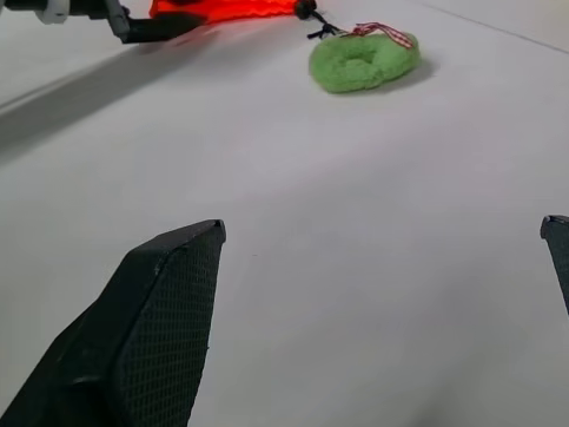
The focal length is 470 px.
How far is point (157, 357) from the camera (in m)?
0.07
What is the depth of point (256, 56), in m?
0.36
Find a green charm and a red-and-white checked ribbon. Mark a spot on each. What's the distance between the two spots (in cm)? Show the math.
Green charm: at (344, 63), depth ≈ 30.5 cm
Red-and-white checked ribbon: at (363, 30), depth ≈ 32.2 cm
Gap across the image ≈ 3.1 cm
Depth gap = 32.2 − 30.5 = 1.7 cm
Distance = √(gap across the image² + depth gap²) = √(3.1² + 1.7²) = 3.5 cm
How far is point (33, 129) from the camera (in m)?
0.31
